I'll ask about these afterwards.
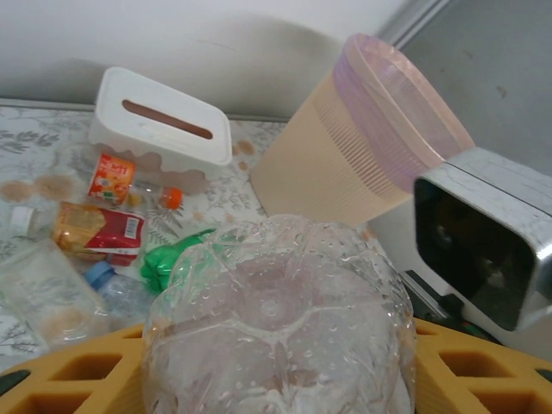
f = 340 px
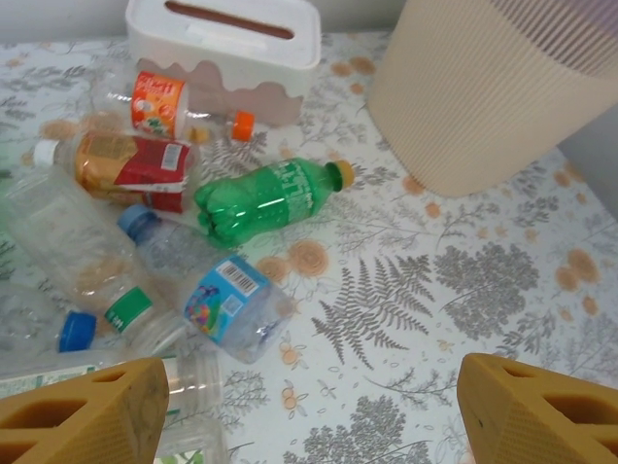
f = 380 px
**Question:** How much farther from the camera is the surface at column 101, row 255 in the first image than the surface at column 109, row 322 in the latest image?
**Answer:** 93 mm

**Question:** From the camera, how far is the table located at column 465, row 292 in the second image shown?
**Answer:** 416 mm

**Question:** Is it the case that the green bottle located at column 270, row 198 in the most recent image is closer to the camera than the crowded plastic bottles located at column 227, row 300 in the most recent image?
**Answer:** no

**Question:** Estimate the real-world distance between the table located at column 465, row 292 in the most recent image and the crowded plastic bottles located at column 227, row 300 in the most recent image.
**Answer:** 269 mm

